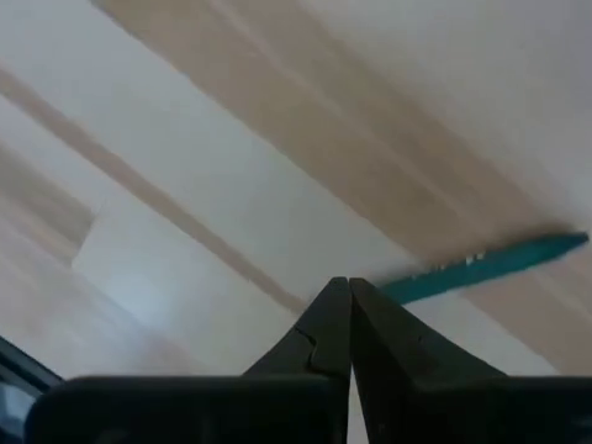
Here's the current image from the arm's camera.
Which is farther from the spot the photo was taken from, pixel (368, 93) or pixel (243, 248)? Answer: pixel (243, 248)
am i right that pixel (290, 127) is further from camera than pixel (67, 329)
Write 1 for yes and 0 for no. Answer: 0
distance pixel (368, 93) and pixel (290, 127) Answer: about 1.0 in
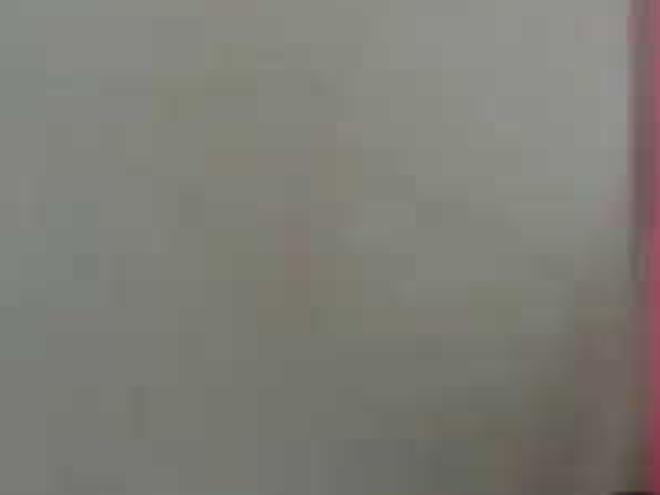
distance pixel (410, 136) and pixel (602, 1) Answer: about 0.9 in
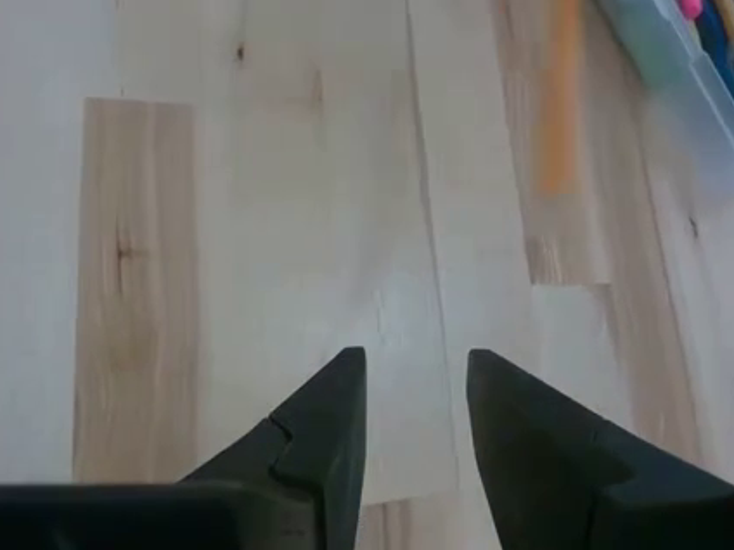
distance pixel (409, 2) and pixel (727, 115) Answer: about 6.3 in
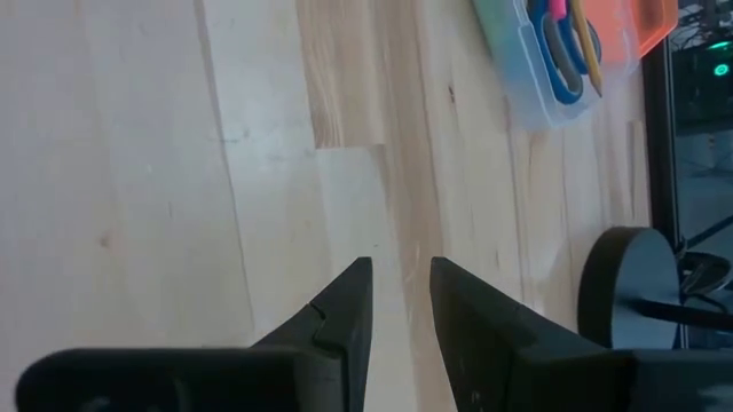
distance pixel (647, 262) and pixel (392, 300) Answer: about 11.1 in
